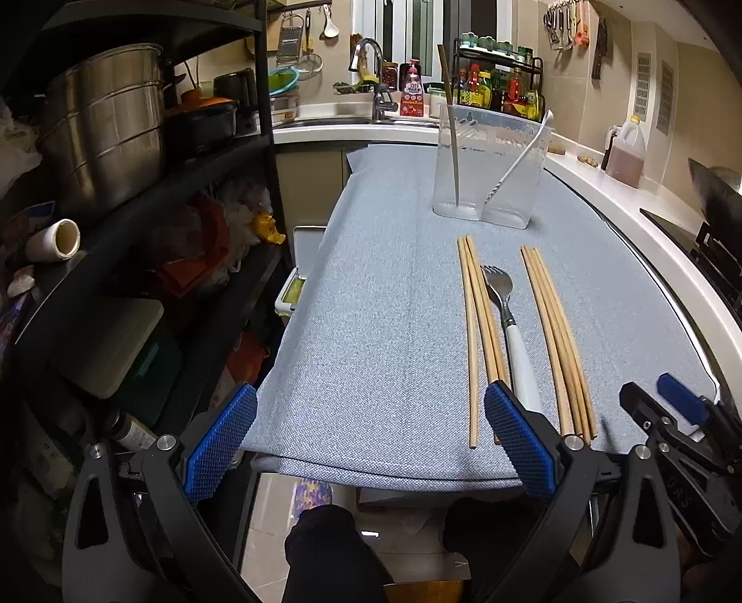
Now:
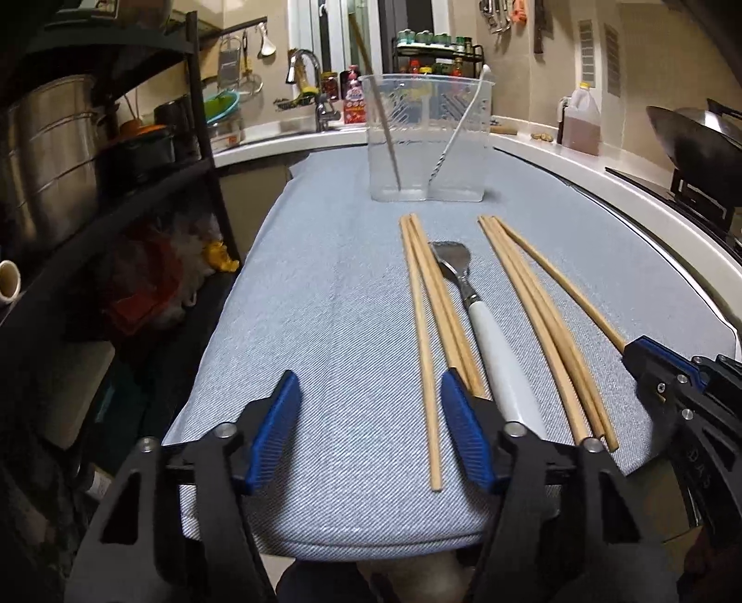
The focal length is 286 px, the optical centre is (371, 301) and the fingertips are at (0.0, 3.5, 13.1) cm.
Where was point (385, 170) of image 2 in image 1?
[446, 186]
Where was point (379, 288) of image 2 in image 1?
[442, 301]
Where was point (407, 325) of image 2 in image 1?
[462, 333]
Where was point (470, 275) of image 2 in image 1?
[509, 301]
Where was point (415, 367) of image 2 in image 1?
[465, 365]
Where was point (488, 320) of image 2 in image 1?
[518, 341]
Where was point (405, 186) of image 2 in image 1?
[461, 202]
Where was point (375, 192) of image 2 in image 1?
[435, 204]
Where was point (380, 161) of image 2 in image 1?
[443, 178]
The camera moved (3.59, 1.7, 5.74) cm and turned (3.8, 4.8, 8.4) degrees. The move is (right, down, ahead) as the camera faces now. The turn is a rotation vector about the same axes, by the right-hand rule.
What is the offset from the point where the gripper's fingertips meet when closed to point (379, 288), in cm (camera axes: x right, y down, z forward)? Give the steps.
In image 1: (442, 301)
Lens distortion: small
With the camera's turn undone = (442, 301) rotated by (-3.8, -4.8, -8.4) degrees = (418, 311)
Parallax in x = 418 - 379 = 39 px
Pixels from centre = 418 - 371 = 47 px
Depth = (focal length * move right - pixels from centre * move ahead) / parallax = (286 * 3.59 - 47 * 5.74) / 39 = (1026.74 - 269.78) / 39 = 756.96 / 39 = 19.4 cm
Right of the camera = (x - centre x) * depth / focal length = (379 - 371) * 19.4 / 286 = 0.5 cm
Down from the camera = (y - centre y) * depth / focal length = (288 - 301) * 19.4 / 286 = -0.9 cm
Offset = (right, down, depth) - fingertips = (0.5, -0.9, 19.4) - (0.0, 3.5, 13.1) = (0.5, -4.4, 6.3) cm
Would closing now pinch that exact spot? no
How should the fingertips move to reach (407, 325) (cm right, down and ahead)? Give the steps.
In image 1: (462, 333)
Lens distortion: too large to triangulate
Depth ~ 15.8 cm
Right of the camera = (x - centre x) * depth / focal length = (407 - 371) * 15.8 / 286 = 2.0 cm
Down from the camera = (y - centre y) * depth / focal length = (325 - 301) * 15.8 / 286 = 1.3 cm
Offset = (right, down, depth) - fingertips = (2.0, 1.3, 15.8) - (0.0, 3.5, 13.1) = (2.0, -2.2, 2.7) cm
Would closing now pinch that exact spot? no
